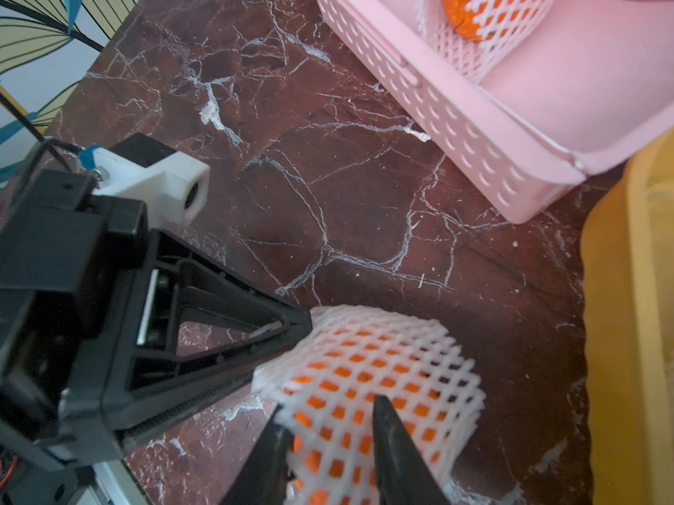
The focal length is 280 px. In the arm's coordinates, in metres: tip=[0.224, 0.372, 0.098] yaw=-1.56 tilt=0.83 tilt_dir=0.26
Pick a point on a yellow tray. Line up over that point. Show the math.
Yellow tray: at (663, 230)
Where the gripper would land: (333, 410)
Gap right in the image ≈ 0.161 m
Gap up in the image ≈ 0.075 m
Image right, in the arm's axes = (cos(yaw), sin(yaw)) = (cos(-1.56), sin(-1.56)) = (0.011, -1.000)
Image up, in the arm's axes = (-sin(yaw), cos(yaw)) = (1.000, 0.011)
Move = gap right × image right + gap up × image up = 0.161 × (0.011, -1.000) + 0.075 × (1.000, 0.011) = (0.077, -0.160) m
Target = tip + move = (0.224, 0.372) + (0.077, -0.160) = (0.301, 0.212) m
Distance to move = √(0.077² + (-0.160)²) = 0.178 m
Lined up already (within 0.02 m)? 0.178 ≥ 0.02, so no
